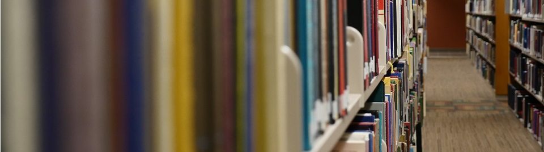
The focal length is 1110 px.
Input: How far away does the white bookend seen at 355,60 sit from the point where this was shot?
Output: Around 354.3 centimeters.
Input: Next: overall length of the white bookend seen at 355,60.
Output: Around 21.0 centimeters.
